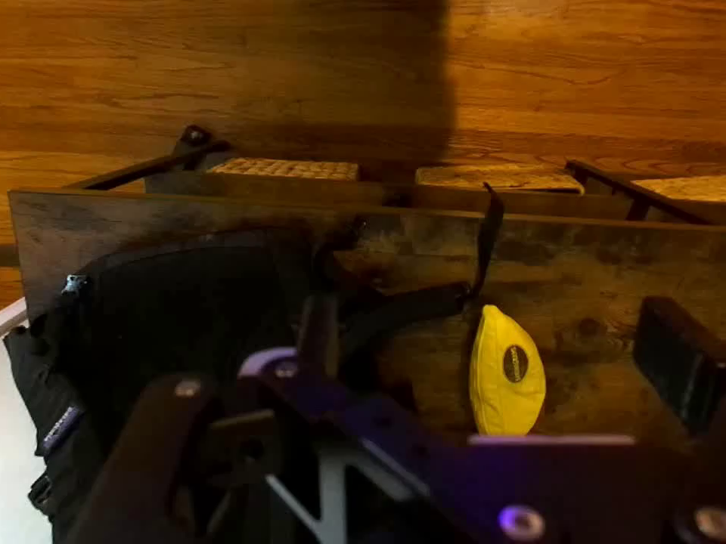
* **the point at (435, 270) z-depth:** 67.2 centimeters
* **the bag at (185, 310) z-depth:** 61.6 centimeters
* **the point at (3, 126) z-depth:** 144.0 centimeters
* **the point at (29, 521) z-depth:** 68.7 centimeters
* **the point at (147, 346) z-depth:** 61.4 centimeters
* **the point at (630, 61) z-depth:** 132.3 centimeters
